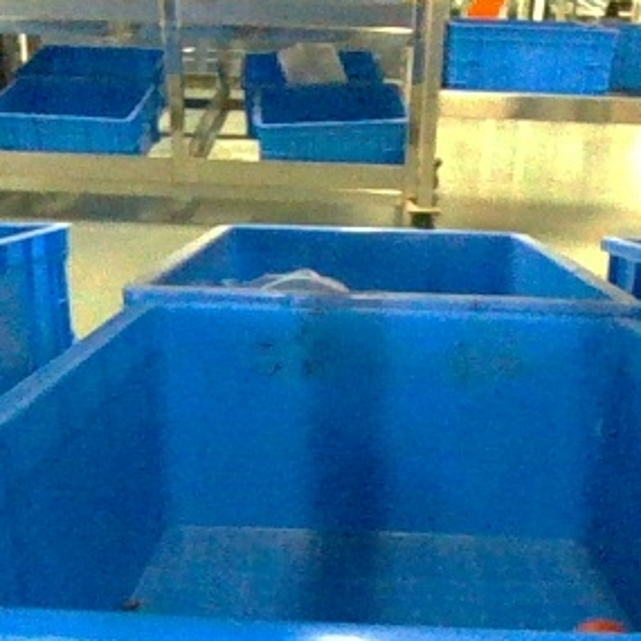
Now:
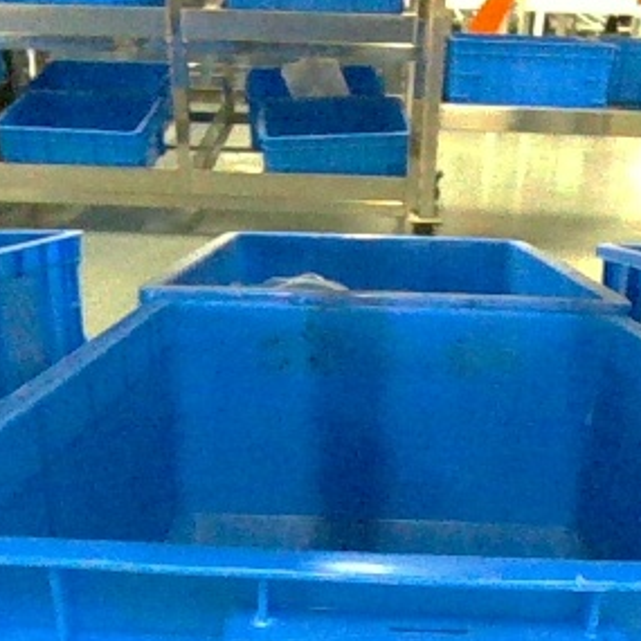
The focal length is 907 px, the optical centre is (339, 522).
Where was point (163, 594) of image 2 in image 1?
out of view
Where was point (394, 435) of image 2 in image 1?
[393, 444]
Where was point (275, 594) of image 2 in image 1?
out of view
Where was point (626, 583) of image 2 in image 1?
out of view
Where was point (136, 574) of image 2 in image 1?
out of view
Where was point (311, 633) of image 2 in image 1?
out of view
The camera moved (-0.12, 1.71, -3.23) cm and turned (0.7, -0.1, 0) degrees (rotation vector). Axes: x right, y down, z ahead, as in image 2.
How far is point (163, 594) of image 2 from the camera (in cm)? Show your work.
In image 1: out of view, so can't triangulate
Depth by eye ≈ 22.8 cm
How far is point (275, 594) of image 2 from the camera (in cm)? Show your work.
In image 1: out of view, so can't triangulate
Depth by eye ≈ 22.5 cm
